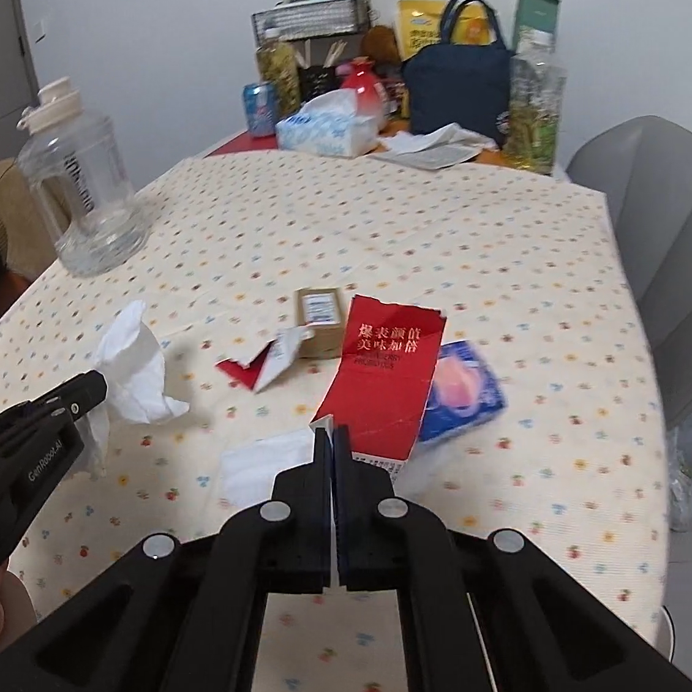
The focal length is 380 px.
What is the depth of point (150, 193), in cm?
52.4
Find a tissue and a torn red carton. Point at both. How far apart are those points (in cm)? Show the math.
Tissue: pixel (327, 127), depth ≈ 49.5 cm
Torn red carton: pixel (378, 393), depth ≈ 16.6 cm
Offset across the image ≈ 33.8 cm
Depth offset = 49.5 - 16.6 = 32.9 cm
Distance = √(offset across the image² + depth offset²) = √(33.8² + 32.9²) = 47.2 cm
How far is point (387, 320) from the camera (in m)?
0.17
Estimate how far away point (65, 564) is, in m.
0.16
